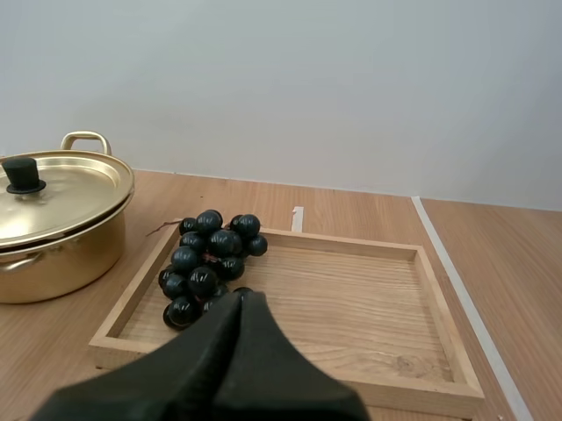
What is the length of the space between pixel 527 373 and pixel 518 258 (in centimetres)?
16.2

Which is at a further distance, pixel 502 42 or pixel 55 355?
pixel 502 42

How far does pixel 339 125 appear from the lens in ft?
1.46

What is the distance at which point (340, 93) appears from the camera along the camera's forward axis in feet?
1.38

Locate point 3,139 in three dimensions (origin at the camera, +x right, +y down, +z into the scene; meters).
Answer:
(-0.412, -0.110, 0.497)

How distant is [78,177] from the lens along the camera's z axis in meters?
0.33

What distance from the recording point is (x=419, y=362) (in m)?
0.25

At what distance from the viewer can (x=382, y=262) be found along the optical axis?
34.4 centimetres

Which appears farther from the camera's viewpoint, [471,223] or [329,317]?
[471,223]

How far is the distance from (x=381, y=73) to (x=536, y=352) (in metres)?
0.32

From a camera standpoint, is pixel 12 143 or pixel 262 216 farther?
pixel 12 143

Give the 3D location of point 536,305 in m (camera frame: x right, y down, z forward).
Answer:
(0.238, 0.086, 0.317)

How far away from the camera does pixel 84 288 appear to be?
30.1 cm

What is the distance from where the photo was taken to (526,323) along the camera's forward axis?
0.30m

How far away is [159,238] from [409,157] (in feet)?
1.10

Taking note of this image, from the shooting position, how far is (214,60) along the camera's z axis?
414 mm

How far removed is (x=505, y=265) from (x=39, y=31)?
1.988 ft

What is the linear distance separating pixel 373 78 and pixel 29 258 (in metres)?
0.39

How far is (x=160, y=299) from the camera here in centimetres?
28.6

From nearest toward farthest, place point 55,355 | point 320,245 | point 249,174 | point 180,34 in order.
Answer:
point 55,355
point 320,245
point 180,34
point 249,174

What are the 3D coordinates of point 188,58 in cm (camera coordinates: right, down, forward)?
(-11.6, -19.1, 41.5)

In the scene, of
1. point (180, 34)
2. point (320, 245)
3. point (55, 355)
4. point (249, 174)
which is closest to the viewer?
point (55, 355)

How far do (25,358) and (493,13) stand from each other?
0.54 metres
